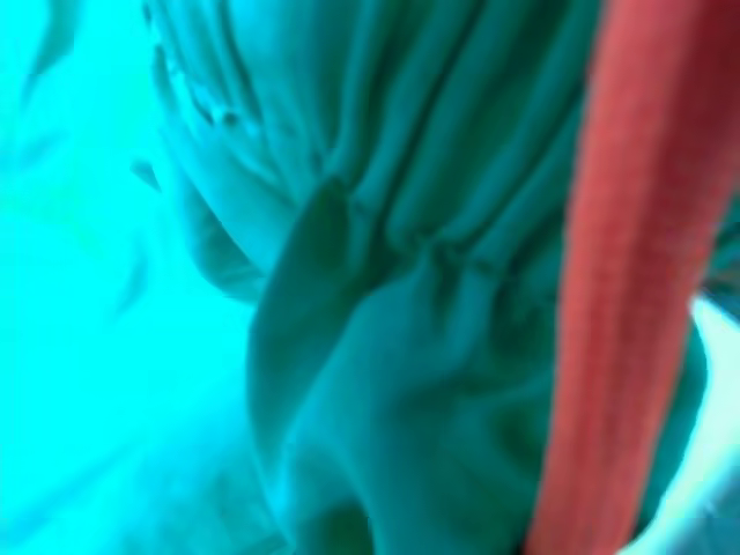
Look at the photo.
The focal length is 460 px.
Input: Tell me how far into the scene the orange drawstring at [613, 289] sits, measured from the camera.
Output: 12.1 centimeters
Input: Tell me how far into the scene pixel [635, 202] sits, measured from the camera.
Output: 11.4 centimeters
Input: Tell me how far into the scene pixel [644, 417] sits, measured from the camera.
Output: 12.7 centimeters
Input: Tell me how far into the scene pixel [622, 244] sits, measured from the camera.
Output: 11.8 centimeters
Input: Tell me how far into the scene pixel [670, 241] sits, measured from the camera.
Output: 11.7 centimeters
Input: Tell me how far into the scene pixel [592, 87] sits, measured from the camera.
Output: 10.7 centimeters
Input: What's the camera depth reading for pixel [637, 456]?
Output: 12.9 centimeters
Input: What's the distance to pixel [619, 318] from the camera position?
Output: 12.3 centimeters
